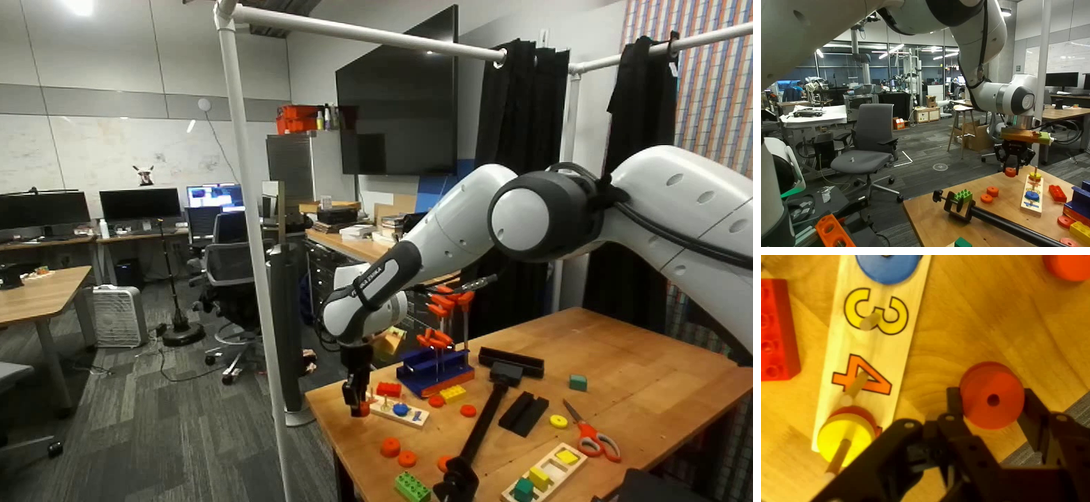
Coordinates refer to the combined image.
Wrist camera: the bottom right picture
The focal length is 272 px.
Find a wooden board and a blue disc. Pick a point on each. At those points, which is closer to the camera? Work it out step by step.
Wooden board: pixel (850, 342), depth ≈ 18.0 cm
Blue disc: pixel (887, 262), depth ≈ 15.8 cm
Depths: 15.8 < 18.0
Closer to the camera: blue disc
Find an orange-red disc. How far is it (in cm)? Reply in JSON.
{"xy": [867, 414], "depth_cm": 19.3}
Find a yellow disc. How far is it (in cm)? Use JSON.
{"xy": [845, 437], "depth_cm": 18.0}
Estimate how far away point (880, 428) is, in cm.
19.9
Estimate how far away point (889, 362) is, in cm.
18.7
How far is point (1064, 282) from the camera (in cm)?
19.1
